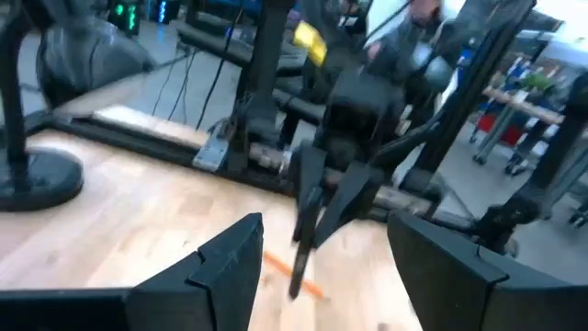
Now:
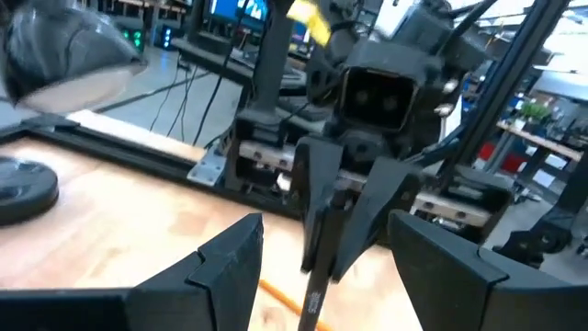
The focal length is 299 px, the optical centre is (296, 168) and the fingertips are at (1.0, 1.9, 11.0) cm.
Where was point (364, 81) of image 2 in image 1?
[342, 109]
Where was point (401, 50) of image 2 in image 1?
[371, 85]
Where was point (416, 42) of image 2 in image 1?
[390, 69]
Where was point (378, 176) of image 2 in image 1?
[349, 178]
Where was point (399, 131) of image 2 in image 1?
[369, 141]
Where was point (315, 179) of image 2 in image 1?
[305, 179]
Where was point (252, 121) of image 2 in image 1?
[260, 133]
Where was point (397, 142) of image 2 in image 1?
[367, 149]
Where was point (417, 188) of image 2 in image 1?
[376, 187]
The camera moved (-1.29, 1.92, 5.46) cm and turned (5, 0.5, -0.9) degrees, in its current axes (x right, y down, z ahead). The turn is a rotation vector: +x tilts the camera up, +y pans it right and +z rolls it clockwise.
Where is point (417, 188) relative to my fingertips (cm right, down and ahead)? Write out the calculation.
Same point in image 1: (376, 187)
Lens distortion: small
Without the rotation = (376, 187) rotated by (-5, -0.5, 0.9) degrees = (373, 215)
Disparity in x = 373 - 417 = -44 px
Pixels from centre = 373 - 296 = 77 px
Depth = (focal length * move right - pixels from centre * move ahead) / disparity = (299 * (-1.29) - 77 * 5.46) / (-44) = (-385.71 - 420.42) / (-44) = -806.13 / (-44) = 18.3 cm
Right of the camera = (x - centre x) * depth / focal length = (417 - 296) * 18.3 / 299 = 7.4 cm
Down from the camera = (y - centre y) * depth / focal length = (188 - 168) * 18.3 / 299 = 1.2 cm
From the fingertips = (right, down, depth) - fingertips = (7.4, 1.2, 18.3) - (1.0, 1.9, 11.0) = (6.4, -0.7, 7.3) cm
Between the fingers? no
